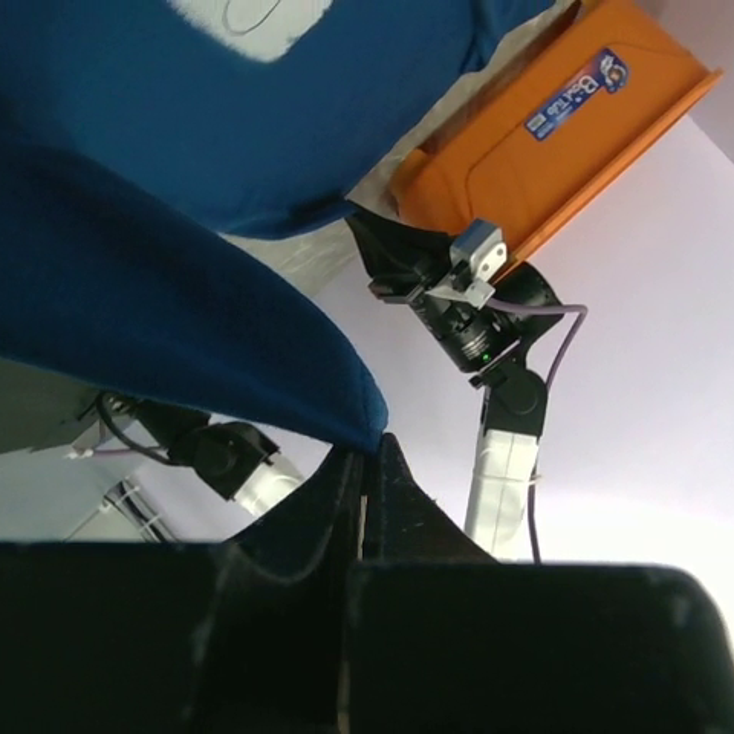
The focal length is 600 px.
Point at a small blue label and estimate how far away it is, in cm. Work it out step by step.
Position in the image: (604, 72)
Edges: (536, 138), (620, 61)
Size in pixels = √((620 − 536)² + (138 − 61)²) = 114 px
Real size ≈ 12.2 cm
Depth = focal length × real size / size in pixels = 600 × 12.2 / 114 = 64.2 cm
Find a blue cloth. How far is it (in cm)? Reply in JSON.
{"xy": [57, 126], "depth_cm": 25.4}
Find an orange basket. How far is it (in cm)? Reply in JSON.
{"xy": [549, 133], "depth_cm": 62.7}
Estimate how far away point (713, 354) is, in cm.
87.2
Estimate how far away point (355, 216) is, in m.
0.577
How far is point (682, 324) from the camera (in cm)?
87.5
